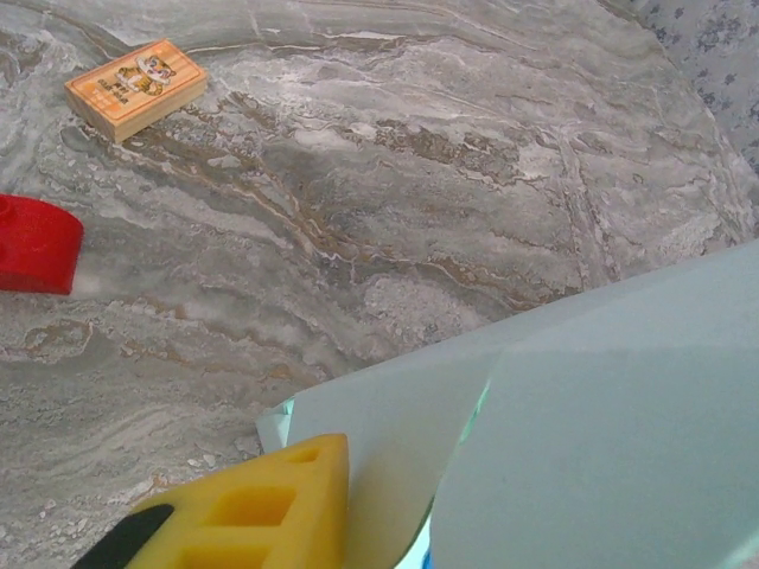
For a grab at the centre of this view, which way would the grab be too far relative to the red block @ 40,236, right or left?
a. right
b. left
a. right
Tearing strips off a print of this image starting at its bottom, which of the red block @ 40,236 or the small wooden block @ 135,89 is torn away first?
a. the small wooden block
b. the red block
b. the red block
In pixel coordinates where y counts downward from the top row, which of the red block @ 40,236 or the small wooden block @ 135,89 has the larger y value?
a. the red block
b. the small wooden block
a. the red block
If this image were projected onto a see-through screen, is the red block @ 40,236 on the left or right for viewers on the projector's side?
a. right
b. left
b. left
